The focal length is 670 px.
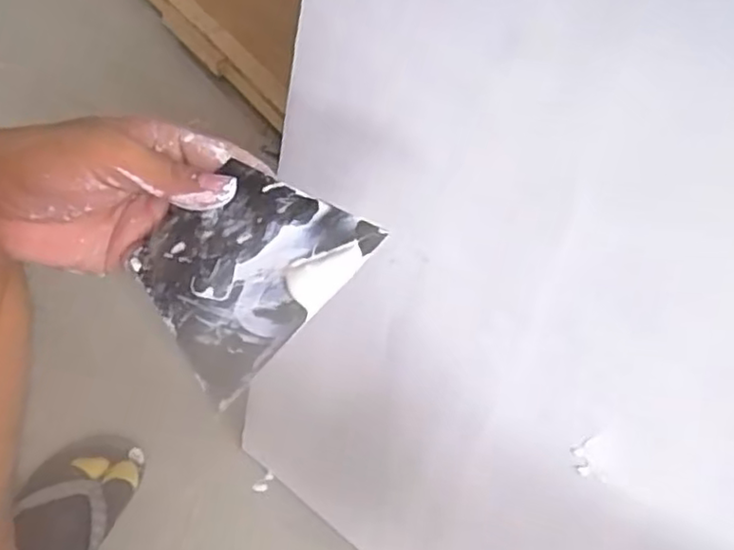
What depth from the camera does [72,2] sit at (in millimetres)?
1266

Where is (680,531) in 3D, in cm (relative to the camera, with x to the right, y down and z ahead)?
(19.7, 16.2, 41.6)

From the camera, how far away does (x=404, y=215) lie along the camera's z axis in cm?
43.7

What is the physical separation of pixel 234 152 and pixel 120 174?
6.2cm

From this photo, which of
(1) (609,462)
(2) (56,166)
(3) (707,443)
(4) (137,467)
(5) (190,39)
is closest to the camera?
(2) (56,166)

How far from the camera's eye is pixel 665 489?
0.41 m

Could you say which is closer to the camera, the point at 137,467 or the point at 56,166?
the point at 56,166

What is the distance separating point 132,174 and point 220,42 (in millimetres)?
782

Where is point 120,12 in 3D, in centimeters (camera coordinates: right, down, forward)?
(-45.7, -48.6, 124.4)

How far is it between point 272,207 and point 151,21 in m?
1.01

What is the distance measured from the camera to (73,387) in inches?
30.98

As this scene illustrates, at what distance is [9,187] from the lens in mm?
309

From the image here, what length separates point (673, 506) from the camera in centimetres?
41.1

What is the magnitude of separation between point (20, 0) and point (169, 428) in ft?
3.19

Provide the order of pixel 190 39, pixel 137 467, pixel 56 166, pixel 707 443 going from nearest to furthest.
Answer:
1. pixel 56 166
2. pixel 707 443
3. pixel 137 467
4. pixel 190 39

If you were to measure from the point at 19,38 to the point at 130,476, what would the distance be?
0.91 meters

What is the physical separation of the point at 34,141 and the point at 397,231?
223 millimetres

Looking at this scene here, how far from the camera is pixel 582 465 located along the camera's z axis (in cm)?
44.1

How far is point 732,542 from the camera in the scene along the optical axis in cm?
39.7

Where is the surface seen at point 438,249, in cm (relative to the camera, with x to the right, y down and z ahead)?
(4.6, -1.6, 43.3)

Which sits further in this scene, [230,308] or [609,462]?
[609,462]

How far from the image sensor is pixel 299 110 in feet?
1.43

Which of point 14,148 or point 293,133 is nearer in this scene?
point 14,148
